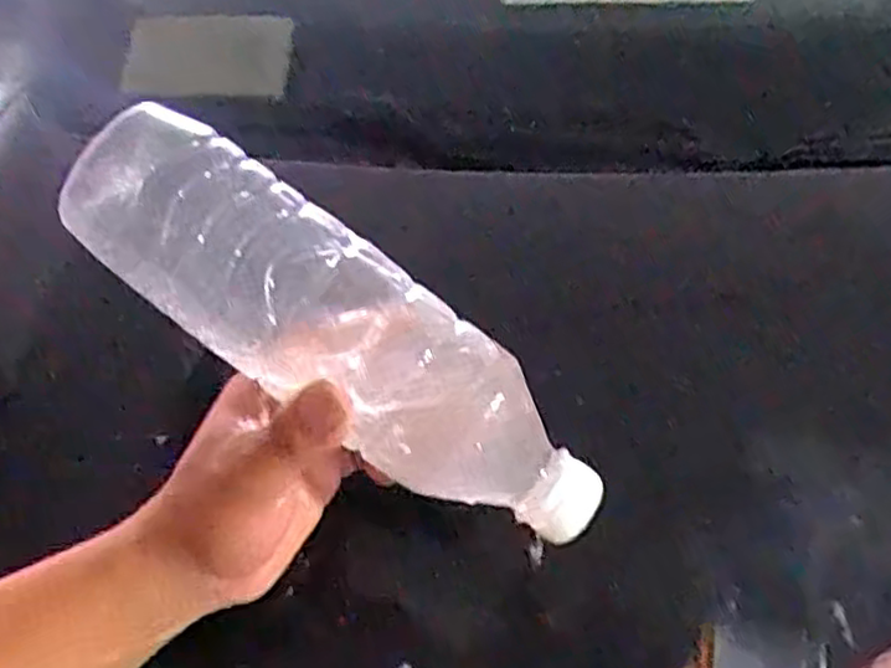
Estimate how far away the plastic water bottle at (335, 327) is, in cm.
32.7
